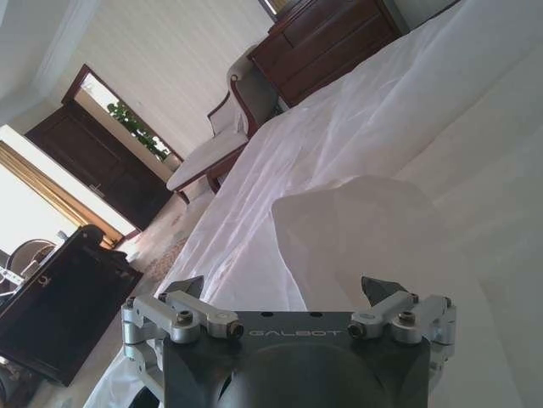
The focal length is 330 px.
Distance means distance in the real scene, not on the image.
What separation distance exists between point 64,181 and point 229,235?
4607mm

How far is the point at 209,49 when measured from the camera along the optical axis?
11.662 ft

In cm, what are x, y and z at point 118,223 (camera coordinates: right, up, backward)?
(-225.3, -26.2, -499.4)

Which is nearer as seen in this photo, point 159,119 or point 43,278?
point 43,278

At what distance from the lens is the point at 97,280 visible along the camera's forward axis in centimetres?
333.3

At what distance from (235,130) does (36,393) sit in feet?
10.66

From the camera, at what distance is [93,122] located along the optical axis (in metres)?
4.90

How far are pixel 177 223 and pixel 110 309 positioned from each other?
1.18m

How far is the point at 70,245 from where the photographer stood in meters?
3.22

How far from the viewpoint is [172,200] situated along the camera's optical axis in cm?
500.3

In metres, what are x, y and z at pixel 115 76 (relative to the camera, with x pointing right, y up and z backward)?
(-1.917, 1.634, -4.162)

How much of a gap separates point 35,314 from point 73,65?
10.243 feet

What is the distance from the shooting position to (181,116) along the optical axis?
4.28 metres

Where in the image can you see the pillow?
[356, 230]

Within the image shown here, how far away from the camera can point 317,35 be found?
2702mm

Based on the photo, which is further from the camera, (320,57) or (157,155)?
(157,155)

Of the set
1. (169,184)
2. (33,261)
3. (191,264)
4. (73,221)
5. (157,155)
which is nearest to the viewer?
(191,264)

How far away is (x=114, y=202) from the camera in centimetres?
475.6
